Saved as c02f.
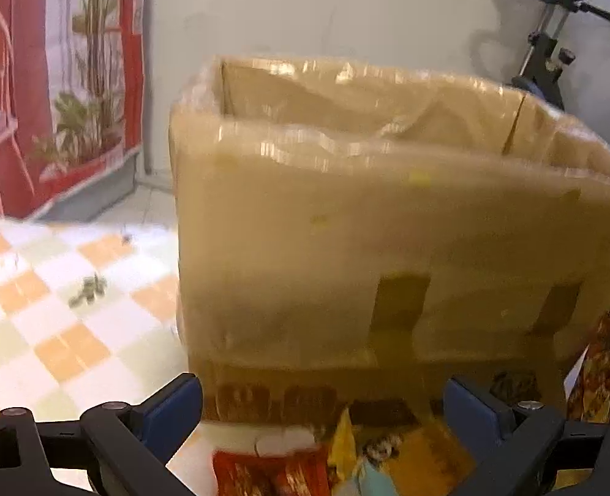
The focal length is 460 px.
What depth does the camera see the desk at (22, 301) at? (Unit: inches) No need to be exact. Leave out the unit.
15

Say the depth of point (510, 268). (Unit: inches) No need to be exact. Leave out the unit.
9

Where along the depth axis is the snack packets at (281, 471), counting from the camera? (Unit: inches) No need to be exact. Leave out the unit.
11

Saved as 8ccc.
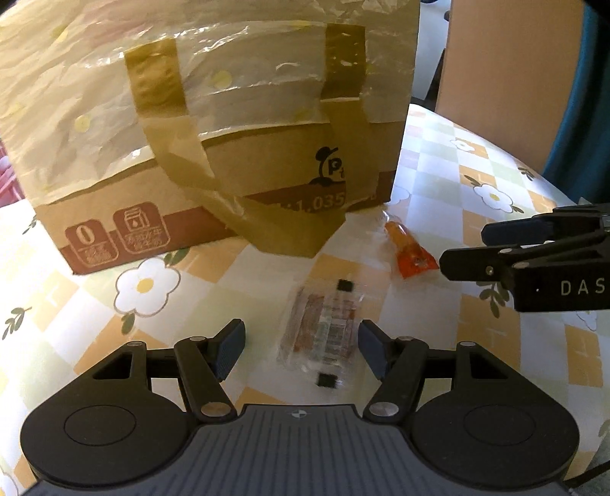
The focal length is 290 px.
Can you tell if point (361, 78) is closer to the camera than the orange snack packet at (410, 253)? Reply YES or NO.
YES

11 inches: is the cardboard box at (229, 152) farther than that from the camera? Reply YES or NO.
NO

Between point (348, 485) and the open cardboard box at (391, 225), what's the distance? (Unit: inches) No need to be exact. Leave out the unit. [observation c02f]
6

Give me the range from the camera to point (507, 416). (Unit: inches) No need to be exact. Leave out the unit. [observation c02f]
4

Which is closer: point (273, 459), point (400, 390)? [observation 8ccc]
point (273, 459)

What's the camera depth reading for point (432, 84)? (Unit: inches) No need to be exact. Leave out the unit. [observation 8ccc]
32

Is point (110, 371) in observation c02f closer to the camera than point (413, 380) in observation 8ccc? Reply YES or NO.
NO

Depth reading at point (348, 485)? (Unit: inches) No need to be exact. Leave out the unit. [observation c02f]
10

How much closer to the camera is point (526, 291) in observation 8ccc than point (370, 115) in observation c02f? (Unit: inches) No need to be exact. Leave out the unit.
11

